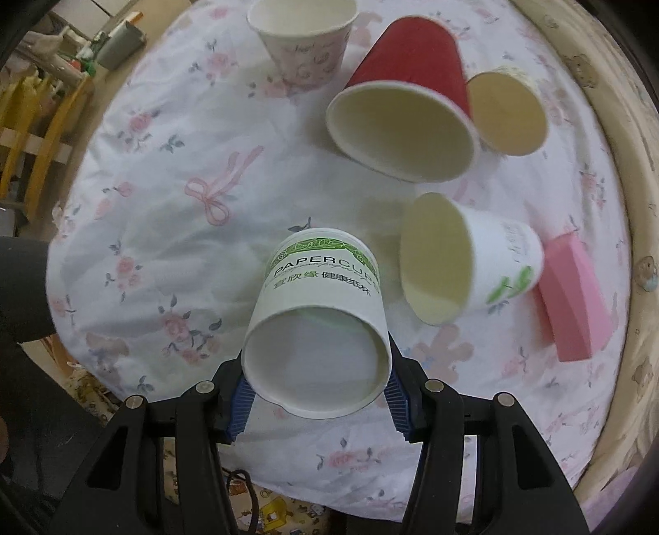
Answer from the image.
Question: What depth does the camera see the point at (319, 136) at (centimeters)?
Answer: 16.2 centimeters

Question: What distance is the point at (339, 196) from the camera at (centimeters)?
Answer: 16.6 centimeters

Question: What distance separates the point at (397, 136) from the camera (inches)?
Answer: 5.0 inches

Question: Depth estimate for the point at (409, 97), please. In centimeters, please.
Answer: 8.9 centimeters

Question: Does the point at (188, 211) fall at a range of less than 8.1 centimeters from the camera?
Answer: nope

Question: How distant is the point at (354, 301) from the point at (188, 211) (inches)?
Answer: 5.7 inches

